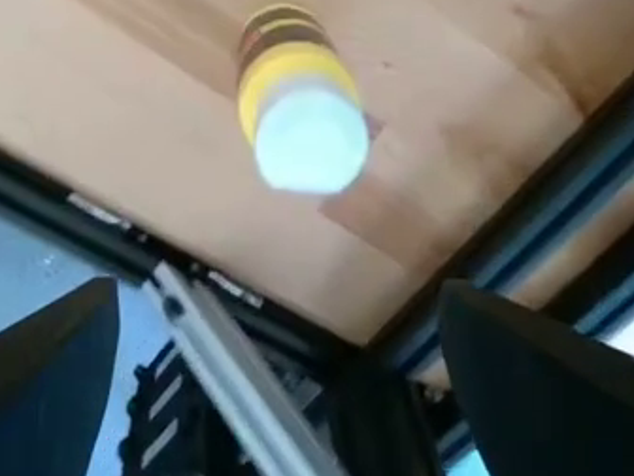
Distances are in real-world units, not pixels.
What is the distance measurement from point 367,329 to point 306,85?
18.1 cm

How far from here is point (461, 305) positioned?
0.102 m

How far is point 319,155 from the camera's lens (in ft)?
0.468

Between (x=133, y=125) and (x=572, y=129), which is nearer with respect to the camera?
(x=133, y=125)

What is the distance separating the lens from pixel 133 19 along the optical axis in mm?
214

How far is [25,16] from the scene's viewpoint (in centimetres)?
20.8

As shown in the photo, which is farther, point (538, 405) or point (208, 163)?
point (208, 163)

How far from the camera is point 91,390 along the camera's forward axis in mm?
88

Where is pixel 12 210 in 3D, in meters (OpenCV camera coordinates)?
(-0.129, -0.011, 0.244)

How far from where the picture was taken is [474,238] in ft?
0.915

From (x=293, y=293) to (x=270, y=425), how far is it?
66 mm

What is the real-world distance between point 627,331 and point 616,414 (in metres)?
0.253

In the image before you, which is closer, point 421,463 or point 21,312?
point 421,463

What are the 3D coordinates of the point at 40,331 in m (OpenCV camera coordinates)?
(-0.037, 0.013, 0.078)

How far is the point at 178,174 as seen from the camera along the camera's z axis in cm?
24.9

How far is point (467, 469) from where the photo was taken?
310mm

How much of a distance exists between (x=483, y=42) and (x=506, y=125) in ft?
0.120

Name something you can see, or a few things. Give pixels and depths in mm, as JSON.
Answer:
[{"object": "tiny yellow paint pot", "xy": [299, 97], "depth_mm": 139}]
